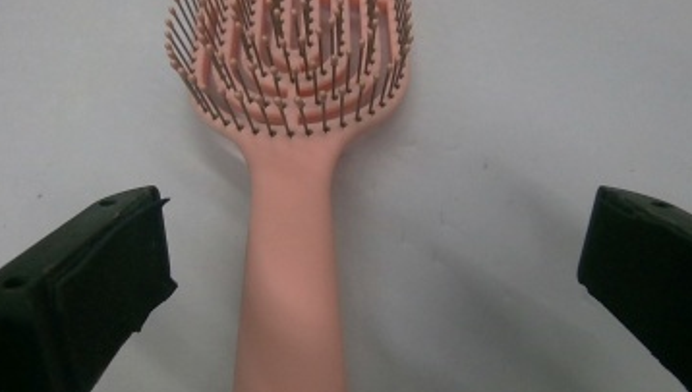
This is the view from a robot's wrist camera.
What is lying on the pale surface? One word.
Hairbrush
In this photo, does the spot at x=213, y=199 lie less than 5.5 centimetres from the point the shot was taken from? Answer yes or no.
no
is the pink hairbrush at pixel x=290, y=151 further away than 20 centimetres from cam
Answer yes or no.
no
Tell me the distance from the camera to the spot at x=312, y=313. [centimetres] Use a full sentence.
From the viewpoint of this photo, the spot at x=312, y=313 is 9 centimetres away.
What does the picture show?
A pink hairbrush with thin bristles lies on a plain pale surface, with two dark gripper fingers at the sides.
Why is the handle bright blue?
The handle is pink, not blue.
